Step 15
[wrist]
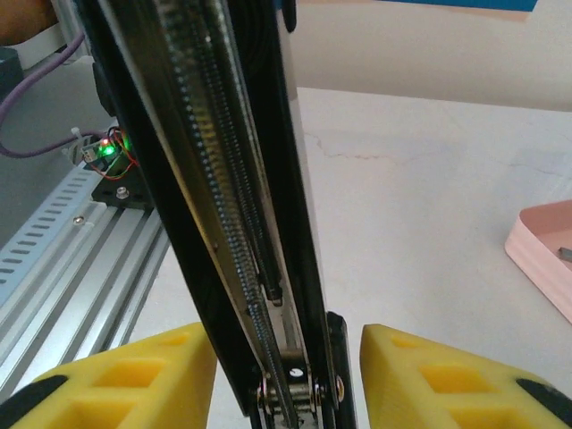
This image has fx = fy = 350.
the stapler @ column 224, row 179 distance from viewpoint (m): 0.052
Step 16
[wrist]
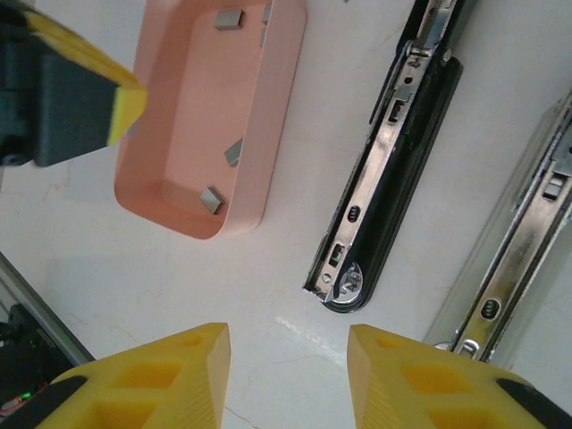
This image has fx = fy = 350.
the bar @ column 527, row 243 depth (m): 0.140
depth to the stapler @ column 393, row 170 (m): 0.183
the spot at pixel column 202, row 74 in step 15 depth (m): 0.045
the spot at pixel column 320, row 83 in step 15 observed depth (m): 0.677
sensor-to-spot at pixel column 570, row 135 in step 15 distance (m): 0.539
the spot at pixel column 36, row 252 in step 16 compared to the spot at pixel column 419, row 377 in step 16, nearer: spot at pixel column 419, row 377 in step 16
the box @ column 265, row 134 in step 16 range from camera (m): 0.224
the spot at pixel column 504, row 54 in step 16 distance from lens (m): 0.172
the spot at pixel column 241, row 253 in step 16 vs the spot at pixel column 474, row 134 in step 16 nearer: spot at pixel column 474, row 134 in step 16
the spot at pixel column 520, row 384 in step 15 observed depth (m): 0.062
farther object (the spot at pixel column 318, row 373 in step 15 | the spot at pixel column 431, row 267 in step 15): spot at pixel column 431, row 267 in step 15
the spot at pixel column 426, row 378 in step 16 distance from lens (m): 0.071
